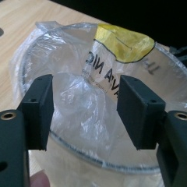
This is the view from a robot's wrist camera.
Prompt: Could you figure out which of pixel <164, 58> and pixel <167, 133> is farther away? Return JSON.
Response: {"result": "pixel <164, 58>"}

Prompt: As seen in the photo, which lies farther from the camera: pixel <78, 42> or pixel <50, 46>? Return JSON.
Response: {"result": "pixel <78, 42>"}

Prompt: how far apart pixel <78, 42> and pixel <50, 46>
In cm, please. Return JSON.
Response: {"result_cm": 3.7}

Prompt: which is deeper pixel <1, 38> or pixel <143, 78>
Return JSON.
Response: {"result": "pixel <1, 38>"}

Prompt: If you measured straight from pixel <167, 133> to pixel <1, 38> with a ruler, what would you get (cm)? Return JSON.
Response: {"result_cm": 41.9}

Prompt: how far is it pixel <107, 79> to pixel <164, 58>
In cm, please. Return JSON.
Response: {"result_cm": 6.9}

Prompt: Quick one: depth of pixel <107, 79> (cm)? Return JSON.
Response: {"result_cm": 18.9}

